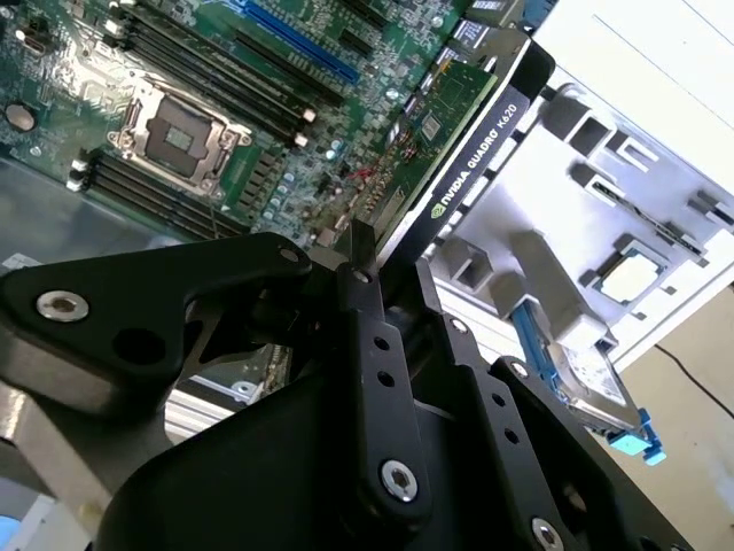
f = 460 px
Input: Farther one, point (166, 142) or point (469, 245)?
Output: Point (469, 245)
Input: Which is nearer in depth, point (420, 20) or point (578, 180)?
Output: Point (420, 20)
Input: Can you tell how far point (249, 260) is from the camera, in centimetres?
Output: 9.7 cm
